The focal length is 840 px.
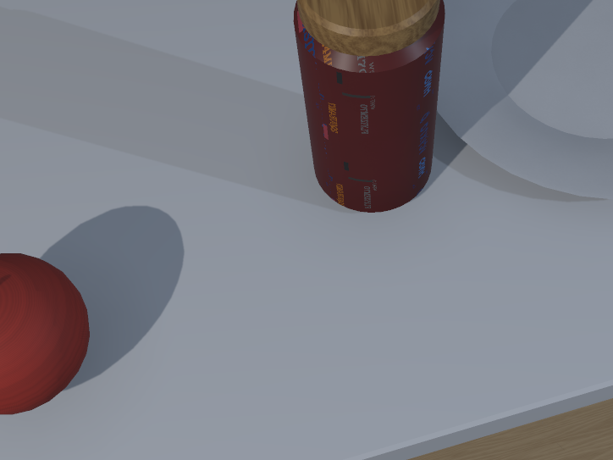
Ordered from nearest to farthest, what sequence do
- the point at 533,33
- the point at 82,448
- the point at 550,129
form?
1. the point at 82,448
2. the point at 550,129
3. the point at 533,33

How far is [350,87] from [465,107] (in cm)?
12.5

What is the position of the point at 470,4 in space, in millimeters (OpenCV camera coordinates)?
(93, -128, 479)

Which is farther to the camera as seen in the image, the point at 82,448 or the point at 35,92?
the point at 35,92

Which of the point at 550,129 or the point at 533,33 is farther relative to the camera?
the point at 533,33

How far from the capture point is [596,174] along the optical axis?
0.418 metres

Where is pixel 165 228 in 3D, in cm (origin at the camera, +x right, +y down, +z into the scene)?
(-7.3, -0.1, 43.9)

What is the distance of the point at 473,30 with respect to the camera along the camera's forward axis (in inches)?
18.63

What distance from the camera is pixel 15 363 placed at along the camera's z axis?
1.149ft

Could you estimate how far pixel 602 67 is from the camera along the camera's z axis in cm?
45.9

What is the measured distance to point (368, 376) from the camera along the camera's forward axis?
0.393 metres

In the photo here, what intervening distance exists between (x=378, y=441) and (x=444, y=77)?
0.646 feet

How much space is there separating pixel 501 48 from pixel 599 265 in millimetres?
138

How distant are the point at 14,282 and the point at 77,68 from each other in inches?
7.07

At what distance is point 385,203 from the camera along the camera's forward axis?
419 millimetres

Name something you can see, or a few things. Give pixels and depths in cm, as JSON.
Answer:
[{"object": "jar", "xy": [370, 80], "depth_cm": 33.3}]

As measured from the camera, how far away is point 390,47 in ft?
1.050

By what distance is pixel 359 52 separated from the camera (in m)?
0.322
